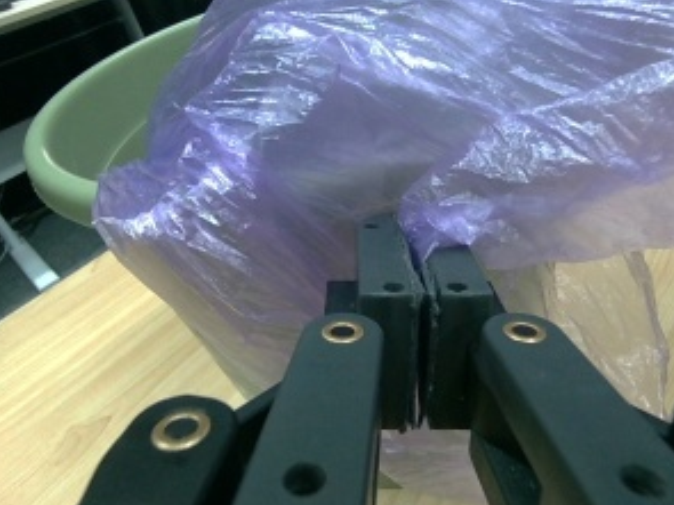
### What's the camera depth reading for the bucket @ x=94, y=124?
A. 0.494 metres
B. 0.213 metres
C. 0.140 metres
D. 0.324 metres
B

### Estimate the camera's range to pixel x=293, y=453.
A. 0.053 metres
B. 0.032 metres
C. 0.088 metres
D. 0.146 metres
A

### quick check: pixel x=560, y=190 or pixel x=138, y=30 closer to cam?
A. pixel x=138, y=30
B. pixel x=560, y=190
B

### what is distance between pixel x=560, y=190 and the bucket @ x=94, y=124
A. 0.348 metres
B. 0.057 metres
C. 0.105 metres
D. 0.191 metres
D

